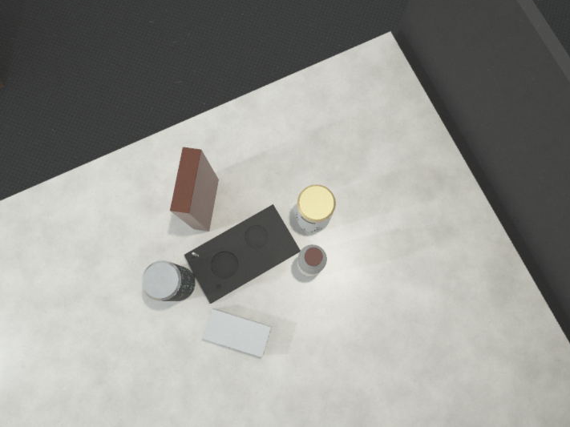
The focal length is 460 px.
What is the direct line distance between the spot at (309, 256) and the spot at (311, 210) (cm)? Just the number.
8.3

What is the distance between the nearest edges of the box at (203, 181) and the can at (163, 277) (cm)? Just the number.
7.4

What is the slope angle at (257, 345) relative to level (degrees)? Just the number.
0

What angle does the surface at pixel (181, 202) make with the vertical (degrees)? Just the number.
90

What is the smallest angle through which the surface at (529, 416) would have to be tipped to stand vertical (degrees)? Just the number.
90

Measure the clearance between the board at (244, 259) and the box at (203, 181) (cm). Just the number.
1.8

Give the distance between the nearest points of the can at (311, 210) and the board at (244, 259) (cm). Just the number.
2.4

